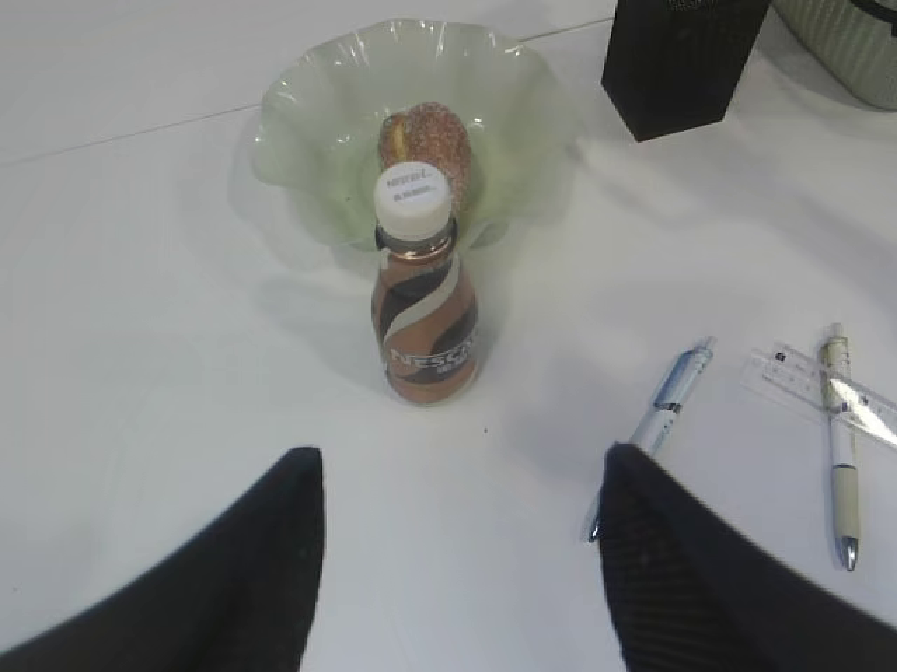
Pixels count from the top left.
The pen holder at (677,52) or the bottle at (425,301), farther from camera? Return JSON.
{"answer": "pen holder"}
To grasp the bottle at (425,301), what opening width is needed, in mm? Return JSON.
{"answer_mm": 46}
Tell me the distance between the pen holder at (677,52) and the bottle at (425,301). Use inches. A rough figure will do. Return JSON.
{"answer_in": 10}
